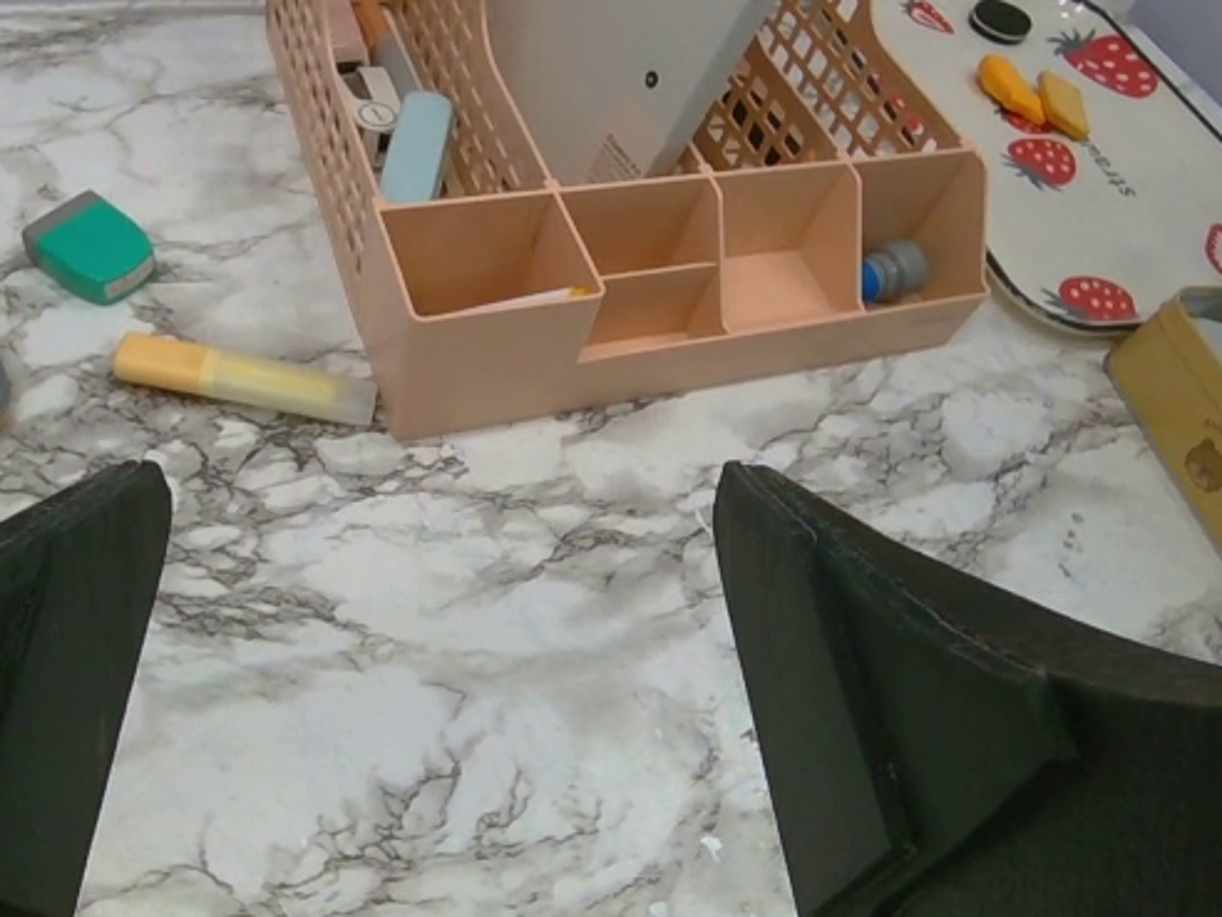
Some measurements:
The teal eraser at (90, 247) is approximately 0.056 m in width.
Measured from the camera, the closer of the peach organizer at (714, 272) and the yellow marker at (1061, 98) is the peach organizer.
Of the pair the strawberry tray at (1133, 214) and the yellow highlighter at (185, 366), the one farther out is the strawberry tray.
